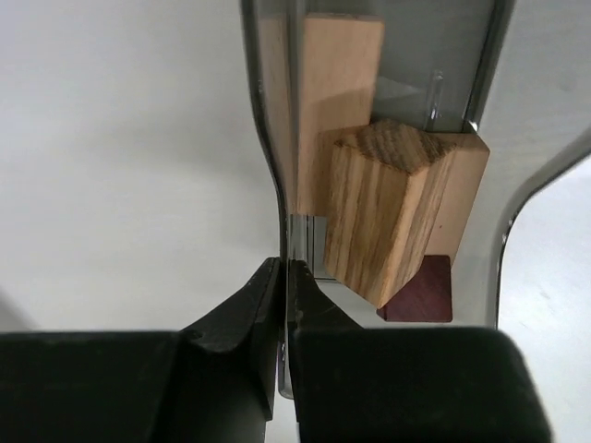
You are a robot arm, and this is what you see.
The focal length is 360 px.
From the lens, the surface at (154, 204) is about 19.6 centimetres away.
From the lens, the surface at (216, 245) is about 20.6 centimetres away.
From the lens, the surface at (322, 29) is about 10.4 centimetres away.
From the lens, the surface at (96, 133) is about 17.5 centimetres away.
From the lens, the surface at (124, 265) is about 23.4 centimetres away.
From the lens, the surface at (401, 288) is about 14.1 centimetres away.
